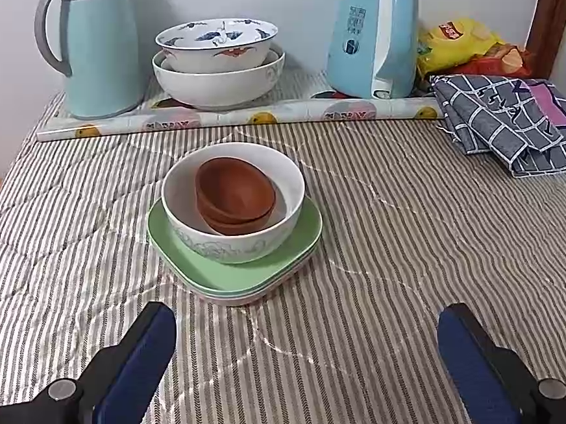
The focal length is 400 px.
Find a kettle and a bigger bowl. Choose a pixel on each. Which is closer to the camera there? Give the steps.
Kettle: pixel (372, 34), depth ≈ 53.7 cm
Bigger bowl: pixel (232, 247), depth ≈ 30.1 cm
Compare the depths: 30.1 < 53.7
Answer: bigger bowl
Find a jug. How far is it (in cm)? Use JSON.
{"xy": [97, 37], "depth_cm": 45.8}
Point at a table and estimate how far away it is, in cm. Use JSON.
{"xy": [379, 400], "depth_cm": 27.7}
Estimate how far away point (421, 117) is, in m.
0.581
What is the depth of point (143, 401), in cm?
8.6
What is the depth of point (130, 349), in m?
0.087
